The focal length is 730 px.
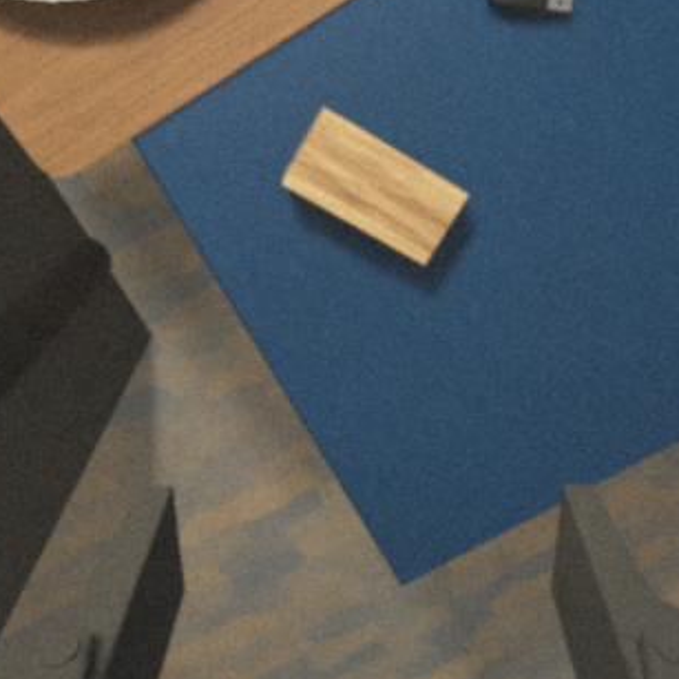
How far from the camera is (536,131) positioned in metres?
0.327

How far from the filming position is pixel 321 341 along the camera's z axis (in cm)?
35.8

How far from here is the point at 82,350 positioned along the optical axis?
0.965 meters

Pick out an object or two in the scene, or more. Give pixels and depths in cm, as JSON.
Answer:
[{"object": "block", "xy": [374, 186], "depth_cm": 30.6}]

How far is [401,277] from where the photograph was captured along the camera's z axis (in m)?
0.349

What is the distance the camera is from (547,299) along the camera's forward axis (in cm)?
35.8

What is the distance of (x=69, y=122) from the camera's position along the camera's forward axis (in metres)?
0.312

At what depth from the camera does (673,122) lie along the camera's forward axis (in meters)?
0.329

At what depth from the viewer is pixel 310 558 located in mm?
1398

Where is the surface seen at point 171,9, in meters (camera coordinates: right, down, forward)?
(-0.072, -0.140, 0.297)
